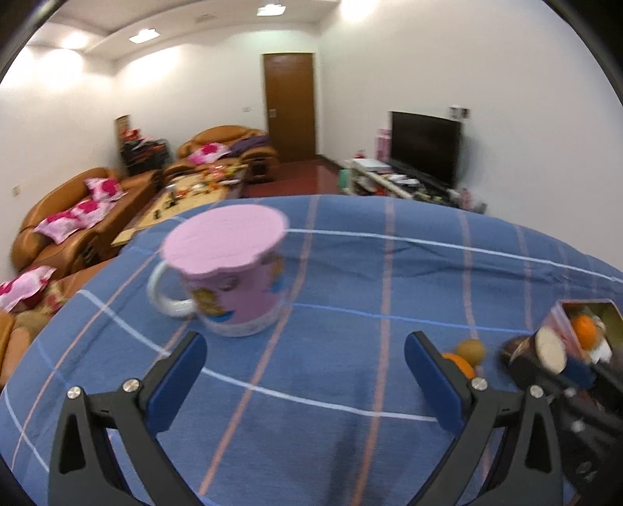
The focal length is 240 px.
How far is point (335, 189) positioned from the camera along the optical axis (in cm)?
284.5

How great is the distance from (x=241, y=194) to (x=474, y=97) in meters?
1.765

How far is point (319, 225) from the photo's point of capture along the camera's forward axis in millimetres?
270

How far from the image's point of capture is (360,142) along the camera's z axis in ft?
8.498

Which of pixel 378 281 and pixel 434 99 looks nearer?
pixel 378 281

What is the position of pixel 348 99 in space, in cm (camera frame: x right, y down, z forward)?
(58.0, -221.3, 255.7)

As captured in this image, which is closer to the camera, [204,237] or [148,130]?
[204,237]

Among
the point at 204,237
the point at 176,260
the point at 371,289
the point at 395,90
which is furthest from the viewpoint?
the point at 395,90

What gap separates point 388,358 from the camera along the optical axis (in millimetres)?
169

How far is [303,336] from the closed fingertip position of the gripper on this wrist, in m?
0.068

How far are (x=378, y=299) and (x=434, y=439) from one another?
0.460 feet

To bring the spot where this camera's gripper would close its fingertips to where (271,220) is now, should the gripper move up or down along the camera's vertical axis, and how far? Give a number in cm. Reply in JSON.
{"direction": "up", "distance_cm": 7.1}

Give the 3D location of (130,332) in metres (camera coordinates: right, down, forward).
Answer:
(-0.169, 0.065, 0.179)

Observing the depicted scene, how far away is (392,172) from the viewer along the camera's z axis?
1.763 m

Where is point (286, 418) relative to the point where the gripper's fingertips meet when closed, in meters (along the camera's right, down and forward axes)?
(-0.012, 0.066, 0.004)

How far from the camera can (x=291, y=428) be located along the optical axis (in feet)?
0.422

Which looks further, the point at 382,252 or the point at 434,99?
the point at 434,99

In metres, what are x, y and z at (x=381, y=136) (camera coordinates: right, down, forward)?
(0.723, -1.222, 1.919)

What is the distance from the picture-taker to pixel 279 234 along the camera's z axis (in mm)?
172

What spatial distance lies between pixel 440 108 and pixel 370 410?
75.87 inches

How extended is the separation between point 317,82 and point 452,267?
4.452 meters

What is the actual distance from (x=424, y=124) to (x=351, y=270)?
1.654m

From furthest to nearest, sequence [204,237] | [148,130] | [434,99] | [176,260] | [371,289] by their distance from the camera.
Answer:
[148,130] → [434,99] → [371,289] → [204,237] → [176,260]

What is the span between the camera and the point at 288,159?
399.1 cm

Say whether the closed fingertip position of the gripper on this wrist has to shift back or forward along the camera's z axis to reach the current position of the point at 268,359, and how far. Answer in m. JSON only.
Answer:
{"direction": "forward", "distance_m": 0.045}

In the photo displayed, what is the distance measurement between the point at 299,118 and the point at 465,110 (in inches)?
127.12

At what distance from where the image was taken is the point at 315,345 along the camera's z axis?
0.610ft
